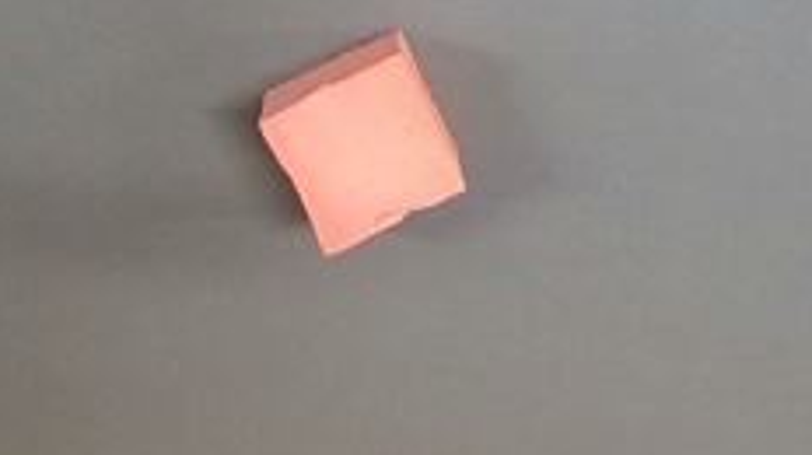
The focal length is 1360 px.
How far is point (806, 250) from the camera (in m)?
0.588
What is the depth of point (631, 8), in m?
0.558
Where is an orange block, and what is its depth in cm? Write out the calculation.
Pixel: (362, 141)
Opposite edges: (288, 178), (439, 105)
Size in the image = √((439 − 288)² + (178 − 105)²) = 168 px
True size ≈ 6.4 cm
Depth = focal length × true size / size in the image = 1360 × 6.4 / 168 = 51.8 cm
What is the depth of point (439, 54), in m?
0.566
